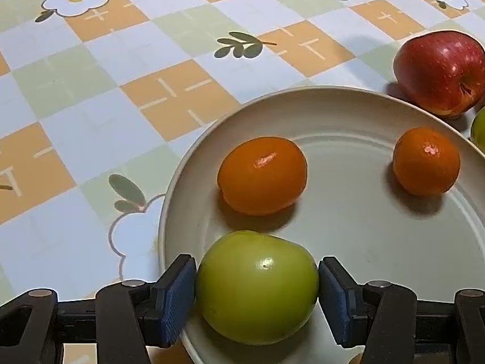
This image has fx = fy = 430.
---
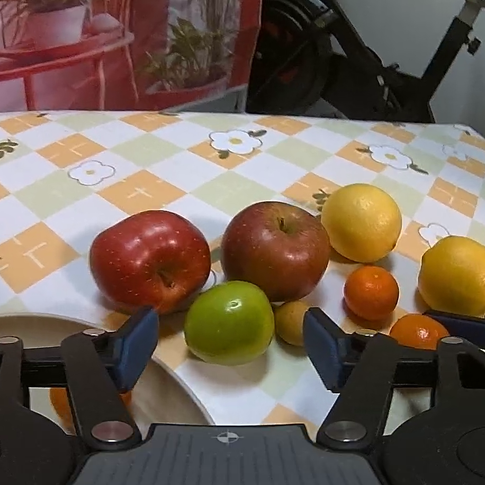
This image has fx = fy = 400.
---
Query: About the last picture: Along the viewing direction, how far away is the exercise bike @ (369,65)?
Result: 101.1 cm.
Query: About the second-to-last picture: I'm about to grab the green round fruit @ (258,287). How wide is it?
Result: 4.4 cm.
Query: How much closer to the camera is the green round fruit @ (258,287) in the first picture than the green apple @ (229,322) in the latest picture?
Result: 5.5 cm.
